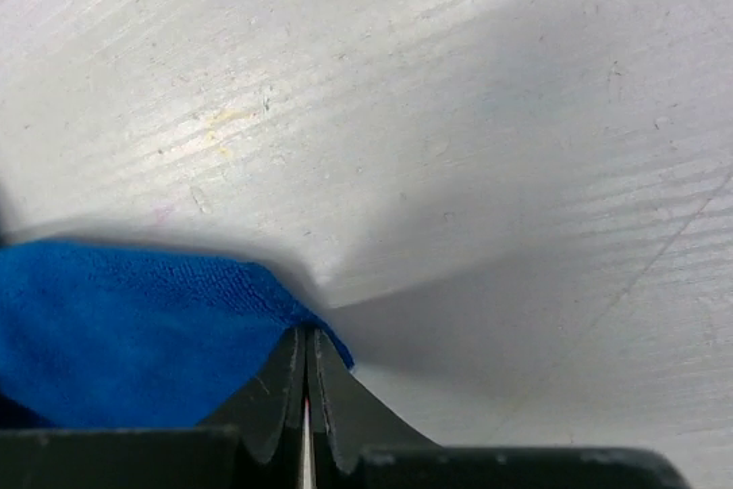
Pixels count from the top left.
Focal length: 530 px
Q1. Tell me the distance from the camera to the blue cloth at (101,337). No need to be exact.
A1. 17 centimeters

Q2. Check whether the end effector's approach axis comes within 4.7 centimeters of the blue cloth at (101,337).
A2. No

